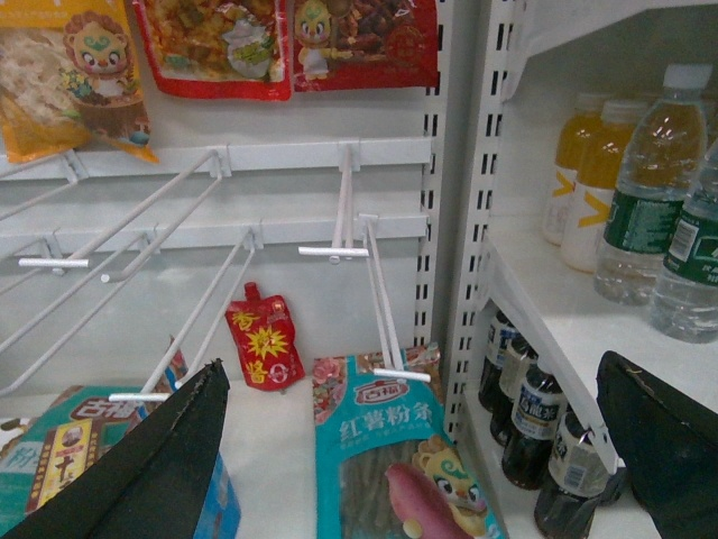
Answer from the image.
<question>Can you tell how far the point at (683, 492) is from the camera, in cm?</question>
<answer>It's about 7.9 cm away.</answer>
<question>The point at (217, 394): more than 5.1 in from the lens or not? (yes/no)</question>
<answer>No.</answer>
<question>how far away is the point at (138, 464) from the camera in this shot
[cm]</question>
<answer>Somewhere near 6.9 cm.</answer>
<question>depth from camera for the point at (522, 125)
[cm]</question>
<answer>That's 56.3 cm.</answer>
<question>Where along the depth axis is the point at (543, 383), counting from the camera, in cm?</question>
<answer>Roughly 53.0 cm.</answer>
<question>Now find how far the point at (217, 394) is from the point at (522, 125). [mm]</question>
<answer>About 561 mm, straight-line.</answer>
